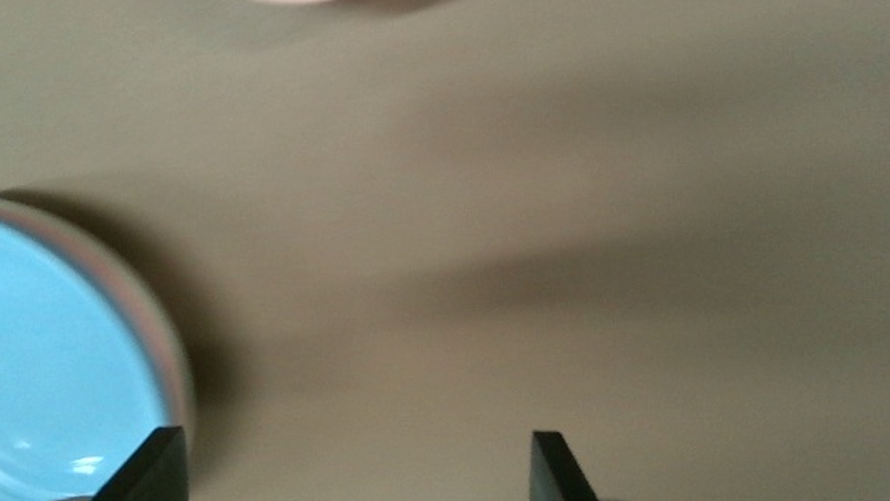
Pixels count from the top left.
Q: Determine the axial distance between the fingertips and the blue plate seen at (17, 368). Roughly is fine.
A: about 5 in
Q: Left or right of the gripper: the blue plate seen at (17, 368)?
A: left
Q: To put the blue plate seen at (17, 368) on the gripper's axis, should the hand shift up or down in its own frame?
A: down
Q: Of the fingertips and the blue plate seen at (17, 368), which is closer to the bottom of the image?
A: the fingertips
